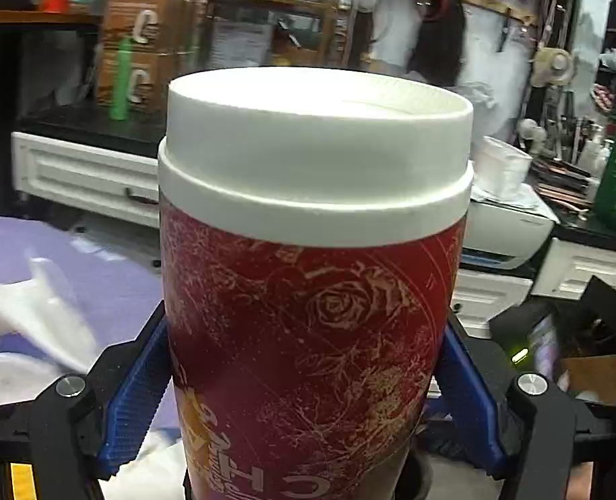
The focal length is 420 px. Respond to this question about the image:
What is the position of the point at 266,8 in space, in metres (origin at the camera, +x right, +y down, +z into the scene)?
(-0.094, -0.543, 0.818)

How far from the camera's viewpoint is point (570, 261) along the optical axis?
2.653 ft

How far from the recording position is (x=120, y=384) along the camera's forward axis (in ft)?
0.257

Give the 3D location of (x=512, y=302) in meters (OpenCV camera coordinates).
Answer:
(0.459, 0.131, 0.849)

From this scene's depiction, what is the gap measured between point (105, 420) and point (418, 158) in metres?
0.076

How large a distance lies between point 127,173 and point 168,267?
77.6 cm

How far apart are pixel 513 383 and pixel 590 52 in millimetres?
2891

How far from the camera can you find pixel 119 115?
0.861 meters

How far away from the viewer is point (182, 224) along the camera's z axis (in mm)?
73

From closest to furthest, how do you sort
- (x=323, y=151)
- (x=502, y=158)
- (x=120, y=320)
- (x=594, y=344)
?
1. (x=323, y=151)
2. (x=120, y=320)
3. (x=502, y=158)
4. (x=594, y=344)

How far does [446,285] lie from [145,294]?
0.372 m

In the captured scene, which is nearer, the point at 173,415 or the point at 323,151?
the point at 323,151

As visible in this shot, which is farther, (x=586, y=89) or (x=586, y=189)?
(x=586, y=89)

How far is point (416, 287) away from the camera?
74 mm

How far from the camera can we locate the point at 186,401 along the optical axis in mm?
95

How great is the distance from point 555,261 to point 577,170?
303 mm

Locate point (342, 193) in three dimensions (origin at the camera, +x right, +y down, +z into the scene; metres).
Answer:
(0.005, -0.009, 0.063)

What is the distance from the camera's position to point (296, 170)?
0.200 feet

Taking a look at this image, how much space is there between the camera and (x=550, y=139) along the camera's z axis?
3.307ft

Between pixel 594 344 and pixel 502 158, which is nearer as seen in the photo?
pixel 502 158

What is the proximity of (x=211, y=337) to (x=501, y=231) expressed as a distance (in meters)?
0.760

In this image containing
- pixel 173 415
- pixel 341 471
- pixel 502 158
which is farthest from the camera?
pixel 502 158

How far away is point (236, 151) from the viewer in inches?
2.45
